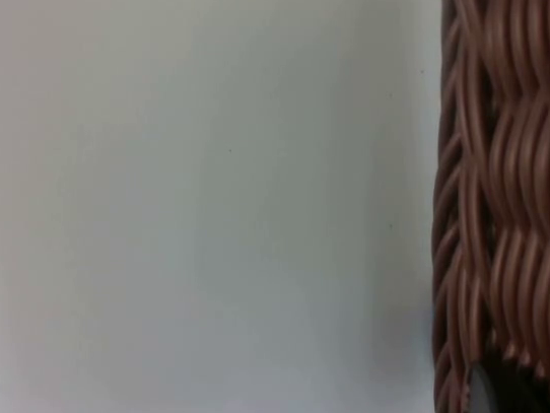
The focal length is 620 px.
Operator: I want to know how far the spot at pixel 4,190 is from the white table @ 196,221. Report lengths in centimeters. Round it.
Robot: ~8 cm
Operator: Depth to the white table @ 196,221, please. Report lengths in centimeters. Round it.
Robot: Roughly 28 cm from the viewpoint.
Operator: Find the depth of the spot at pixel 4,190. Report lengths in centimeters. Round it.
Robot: Close to 25 cm.
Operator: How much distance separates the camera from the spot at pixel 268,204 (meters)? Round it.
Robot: Close to 0.30 m.
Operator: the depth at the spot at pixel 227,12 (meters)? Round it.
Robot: Its depth is about 0.29 m.
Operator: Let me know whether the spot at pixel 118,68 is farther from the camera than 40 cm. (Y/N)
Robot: N.
